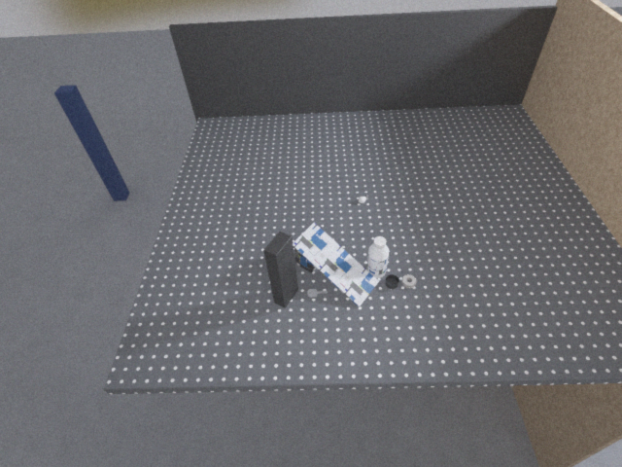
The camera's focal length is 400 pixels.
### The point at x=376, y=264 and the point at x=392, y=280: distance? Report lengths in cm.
7.3 cm

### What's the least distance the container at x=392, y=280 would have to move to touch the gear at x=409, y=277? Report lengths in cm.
0.9 cm

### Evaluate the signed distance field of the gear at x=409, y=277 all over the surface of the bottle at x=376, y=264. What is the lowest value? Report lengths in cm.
4.7 cm

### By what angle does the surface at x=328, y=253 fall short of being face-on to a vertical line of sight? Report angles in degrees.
25°

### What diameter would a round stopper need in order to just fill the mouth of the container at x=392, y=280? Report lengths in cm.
3.4 cm

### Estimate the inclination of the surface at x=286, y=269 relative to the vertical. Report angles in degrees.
0°

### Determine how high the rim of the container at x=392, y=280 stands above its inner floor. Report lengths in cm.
1.3 cm

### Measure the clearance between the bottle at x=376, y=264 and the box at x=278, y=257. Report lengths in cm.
19.3 cm

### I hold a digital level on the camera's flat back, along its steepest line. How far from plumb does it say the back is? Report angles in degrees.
47°

